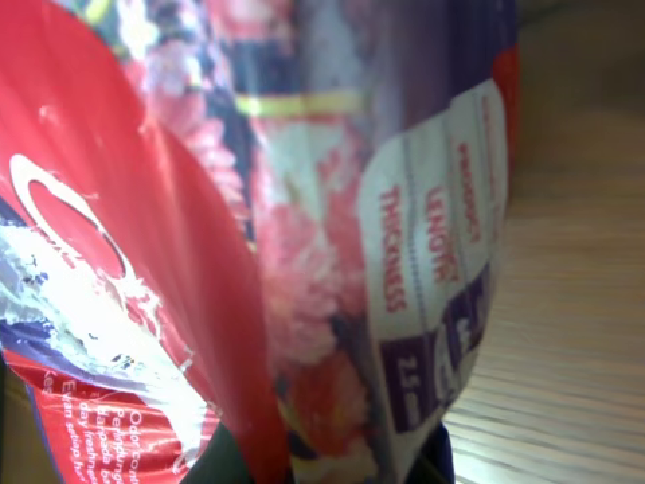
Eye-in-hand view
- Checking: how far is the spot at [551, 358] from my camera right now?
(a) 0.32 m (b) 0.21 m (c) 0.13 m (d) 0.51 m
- b
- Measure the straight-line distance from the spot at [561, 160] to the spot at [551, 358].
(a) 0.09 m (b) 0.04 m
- a
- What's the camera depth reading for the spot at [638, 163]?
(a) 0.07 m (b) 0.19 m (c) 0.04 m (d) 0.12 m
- b
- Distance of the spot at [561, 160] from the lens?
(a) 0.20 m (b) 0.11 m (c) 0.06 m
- a
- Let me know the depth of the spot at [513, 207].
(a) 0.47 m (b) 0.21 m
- b
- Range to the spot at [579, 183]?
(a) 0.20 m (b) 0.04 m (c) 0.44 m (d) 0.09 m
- a
